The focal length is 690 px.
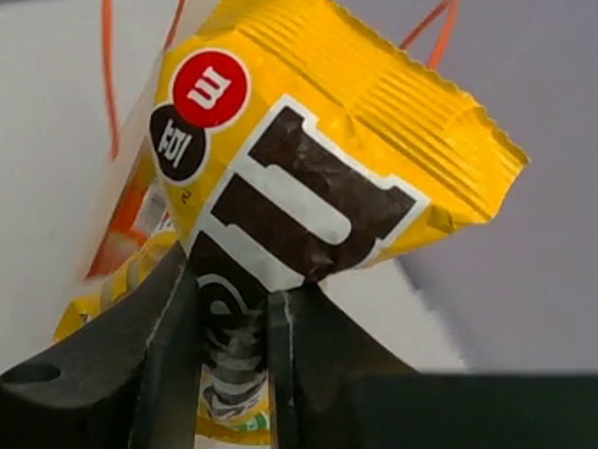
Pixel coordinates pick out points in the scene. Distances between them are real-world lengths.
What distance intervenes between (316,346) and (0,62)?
0.606 m

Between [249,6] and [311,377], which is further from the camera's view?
[249,6]

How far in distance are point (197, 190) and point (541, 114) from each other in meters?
0.427

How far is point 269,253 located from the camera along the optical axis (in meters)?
0.110

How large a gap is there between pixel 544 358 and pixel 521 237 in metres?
0.100

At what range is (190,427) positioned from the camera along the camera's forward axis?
0.347ft

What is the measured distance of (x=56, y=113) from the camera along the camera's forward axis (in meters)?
0.595

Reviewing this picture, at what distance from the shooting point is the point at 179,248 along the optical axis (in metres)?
0.128

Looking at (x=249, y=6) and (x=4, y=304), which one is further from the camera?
(x=4, y=304)

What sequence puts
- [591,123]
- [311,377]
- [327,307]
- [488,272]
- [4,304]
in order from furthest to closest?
[488,272]
[4,304]
[591,123]
[327,307]
[311,377]

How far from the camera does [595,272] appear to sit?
49.5cm

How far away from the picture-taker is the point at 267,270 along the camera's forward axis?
11.2 centimetres

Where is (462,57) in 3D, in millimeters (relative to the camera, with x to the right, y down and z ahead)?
(126, -130, 529)

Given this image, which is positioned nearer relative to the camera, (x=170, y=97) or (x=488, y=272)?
(x=170, y=97)

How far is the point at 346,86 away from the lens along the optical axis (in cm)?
10.5

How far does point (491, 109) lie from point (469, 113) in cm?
44.3

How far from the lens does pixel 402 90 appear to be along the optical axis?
10.6 centimetres

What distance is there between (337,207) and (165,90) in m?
0.034

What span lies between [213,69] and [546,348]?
20.08 inches

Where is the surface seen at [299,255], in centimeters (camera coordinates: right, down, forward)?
(0.0, 0.5, 10.9)

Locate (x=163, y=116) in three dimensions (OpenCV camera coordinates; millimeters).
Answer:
(-22, -18, 112)

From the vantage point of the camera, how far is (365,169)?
102 millimetres

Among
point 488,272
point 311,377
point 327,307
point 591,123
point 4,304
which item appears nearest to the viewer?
point 311,377
